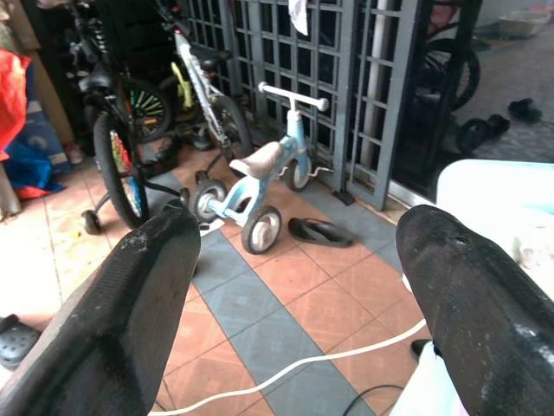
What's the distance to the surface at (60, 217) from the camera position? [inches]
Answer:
The z-distance from the camera to the surface at (60, 217) is 55.6 inches.
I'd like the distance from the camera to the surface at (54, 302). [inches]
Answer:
The surface at (54, 302) appears at a camera distance of 42.2 inches.
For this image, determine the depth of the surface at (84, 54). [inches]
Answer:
The surface at (84, 54) is at a depth of 52.8 inches.
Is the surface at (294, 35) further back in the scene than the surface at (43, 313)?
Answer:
Yes.
